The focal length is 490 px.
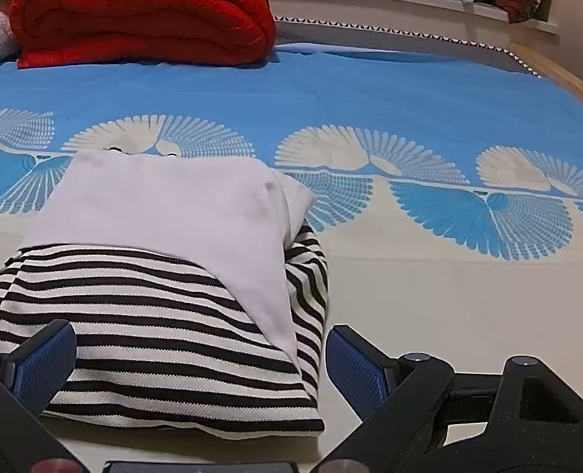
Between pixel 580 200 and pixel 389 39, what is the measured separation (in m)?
0.82

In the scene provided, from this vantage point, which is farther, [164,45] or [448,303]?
[164,45]

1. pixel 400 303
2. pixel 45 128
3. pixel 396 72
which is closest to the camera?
pixel 400 303

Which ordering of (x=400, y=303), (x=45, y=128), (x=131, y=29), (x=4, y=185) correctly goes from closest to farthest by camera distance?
1. (x=400, y=303)
2. (x=4, y=185)
3. (x=45, y=128)
4. (x=131, y=29)

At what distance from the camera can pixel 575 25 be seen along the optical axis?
125.3cm

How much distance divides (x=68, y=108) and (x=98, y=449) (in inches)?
24.62

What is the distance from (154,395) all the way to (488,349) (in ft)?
0.91

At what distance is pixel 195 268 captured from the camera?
1.077 feet

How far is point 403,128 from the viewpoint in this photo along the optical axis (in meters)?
0.77

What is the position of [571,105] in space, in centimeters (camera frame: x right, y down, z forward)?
(68.3, -29.5, 99.9)

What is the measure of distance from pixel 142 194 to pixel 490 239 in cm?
38.0

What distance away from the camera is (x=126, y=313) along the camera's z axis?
0.29m

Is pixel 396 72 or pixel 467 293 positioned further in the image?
pixel 396 72

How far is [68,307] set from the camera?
283mm

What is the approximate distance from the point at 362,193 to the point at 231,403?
1.200 feet

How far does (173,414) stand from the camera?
0.27 m

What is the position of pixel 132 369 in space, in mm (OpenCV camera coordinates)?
(-91, 80, 269)

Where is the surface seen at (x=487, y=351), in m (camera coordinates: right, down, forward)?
(0.170, 0.097, 0.387)

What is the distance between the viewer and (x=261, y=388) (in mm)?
281

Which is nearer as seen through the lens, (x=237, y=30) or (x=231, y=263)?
(x=231, y=263)

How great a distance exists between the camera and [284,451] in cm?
29.3

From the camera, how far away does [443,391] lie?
0.09m

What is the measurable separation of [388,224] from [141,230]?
284 mm
